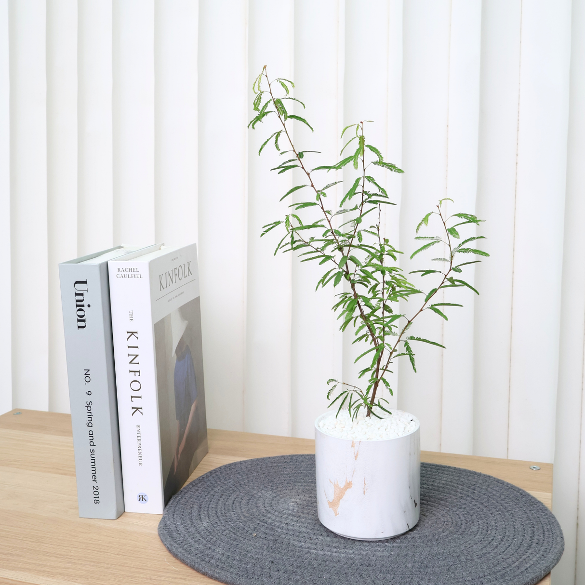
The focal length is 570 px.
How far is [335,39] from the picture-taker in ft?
2.92

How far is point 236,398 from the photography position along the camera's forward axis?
3.30 ft

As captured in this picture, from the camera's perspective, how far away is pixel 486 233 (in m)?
0.88

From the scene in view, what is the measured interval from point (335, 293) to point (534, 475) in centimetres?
39

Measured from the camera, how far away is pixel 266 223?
0.94 meters

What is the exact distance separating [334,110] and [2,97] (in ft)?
2.05

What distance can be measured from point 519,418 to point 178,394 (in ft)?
1.78

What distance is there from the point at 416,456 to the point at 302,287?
41cm

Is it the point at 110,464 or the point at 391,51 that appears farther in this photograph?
the point at 391,51

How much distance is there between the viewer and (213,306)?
3.27 feet

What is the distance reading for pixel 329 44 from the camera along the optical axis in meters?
0.89

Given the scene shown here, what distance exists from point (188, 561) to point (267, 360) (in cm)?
46

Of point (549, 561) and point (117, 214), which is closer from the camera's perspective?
point (549, 561)

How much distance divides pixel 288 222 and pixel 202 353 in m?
0.42

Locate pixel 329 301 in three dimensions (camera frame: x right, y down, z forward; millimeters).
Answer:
(62, 15, 939)

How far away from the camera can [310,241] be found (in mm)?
599

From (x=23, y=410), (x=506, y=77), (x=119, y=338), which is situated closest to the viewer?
(x=119, y=338)

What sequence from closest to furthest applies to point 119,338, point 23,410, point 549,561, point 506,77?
1. point 549,561
2. point 119,338
3. point 506,77
4. point 23,410

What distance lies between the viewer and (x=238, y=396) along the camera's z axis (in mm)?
1005

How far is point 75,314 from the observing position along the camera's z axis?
0.63 meters

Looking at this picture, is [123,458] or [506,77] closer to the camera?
[123,458]

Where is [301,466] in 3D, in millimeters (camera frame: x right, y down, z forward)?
(12, 238, 776)

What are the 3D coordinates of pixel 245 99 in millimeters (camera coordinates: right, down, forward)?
(-77, -318, 933)
